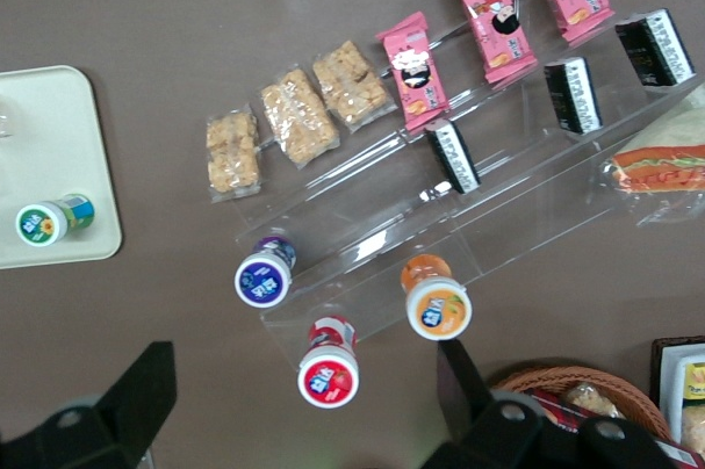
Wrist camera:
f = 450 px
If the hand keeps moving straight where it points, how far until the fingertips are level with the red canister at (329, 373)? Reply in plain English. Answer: The fingertips would come level with the red canister at (329, 373) after a forward move of 229 millimeters.
